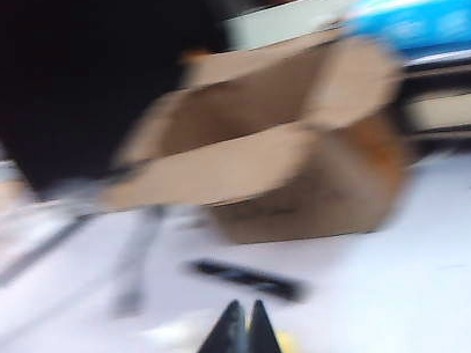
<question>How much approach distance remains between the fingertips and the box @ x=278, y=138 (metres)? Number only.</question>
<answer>0.261</answer>
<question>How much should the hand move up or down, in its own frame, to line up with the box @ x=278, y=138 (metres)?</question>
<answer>down 0.148</answer>
